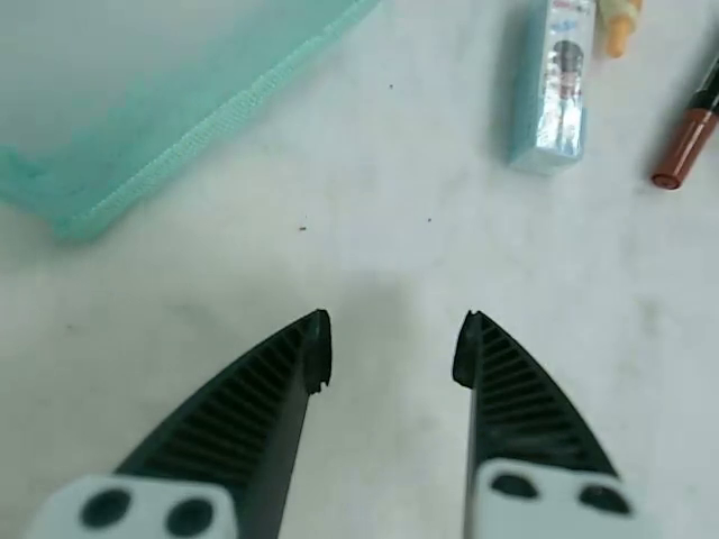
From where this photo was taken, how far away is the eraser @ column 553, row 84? I'd estimate 184 mm.
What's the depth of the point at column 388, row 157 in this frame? Maybe 186 mm.
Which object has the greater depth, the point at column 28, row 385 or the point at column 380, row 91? The point at column 380, row 91 is farther.
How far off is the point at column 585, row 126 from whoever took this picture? Looks like 182 mm.
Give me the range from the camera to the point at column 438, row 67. I'd say 195 mm.
